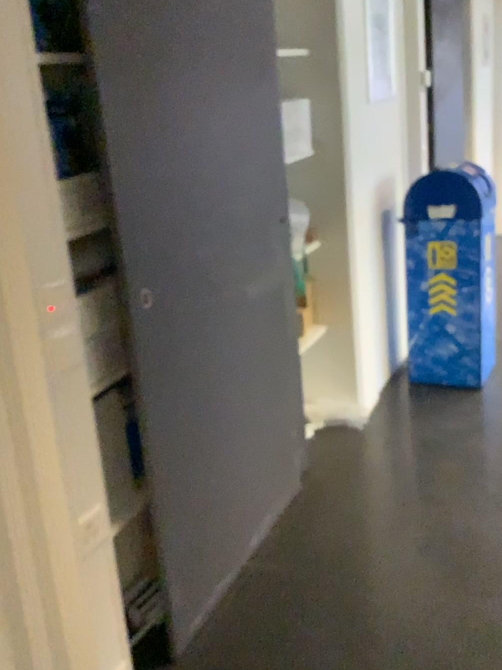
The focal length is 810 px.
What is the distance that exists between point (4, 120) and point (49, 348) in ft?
1.41

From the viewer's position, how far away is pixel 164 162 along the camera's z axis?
218cm

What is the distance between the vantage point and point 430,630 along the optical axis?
2.34 metres

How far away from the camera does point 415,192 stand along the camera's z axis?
3899 millimetres

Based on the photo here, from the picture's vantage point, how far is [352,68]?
3456mm

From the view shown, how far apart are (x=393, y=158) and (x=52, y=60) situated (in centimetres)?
250

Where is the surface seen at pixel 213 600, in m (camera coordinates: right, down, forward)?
(-0.12, 0.82, 2.54)

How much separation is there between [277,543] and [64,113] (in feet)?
5.40

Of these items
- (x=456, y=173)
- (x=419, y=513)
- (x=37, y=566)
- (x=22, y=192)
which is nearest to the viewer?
(x=22, y=192)

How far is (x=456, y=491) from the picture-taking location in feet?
10.1

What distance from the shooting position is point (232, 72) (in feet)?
8.29

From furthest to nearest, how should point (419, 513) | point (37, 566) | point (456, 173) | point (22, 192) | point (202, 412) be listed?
point (456, 173) > point (419, 513) > point (202, 412) > point (37, 566) > point (22, 192)

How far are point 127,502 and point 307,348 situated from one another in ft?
4.34

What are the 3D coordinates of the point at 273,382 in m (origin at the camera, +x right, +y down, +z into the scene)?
(0.08, 0.18, 2.97)

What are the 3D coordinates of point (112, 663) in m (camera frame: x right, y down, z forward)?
(-0.31, 0.73, 1.80)

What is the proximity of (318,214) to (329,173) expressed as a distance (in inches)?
7.0

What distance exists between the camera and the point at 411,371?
13.6 feet

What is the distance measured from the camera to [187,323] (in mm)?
2335

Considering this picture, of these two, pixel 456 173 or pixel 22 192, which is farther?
pixel 456 173

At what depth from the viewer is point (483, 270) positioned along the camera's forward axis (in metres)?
3.85

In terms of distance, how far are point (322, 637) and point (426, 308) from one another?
6.67 feet

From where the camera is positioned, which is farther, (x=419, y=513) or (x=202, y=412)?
(x=419, y=513)

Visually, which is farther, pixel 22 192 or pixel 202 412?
pixel 202 412
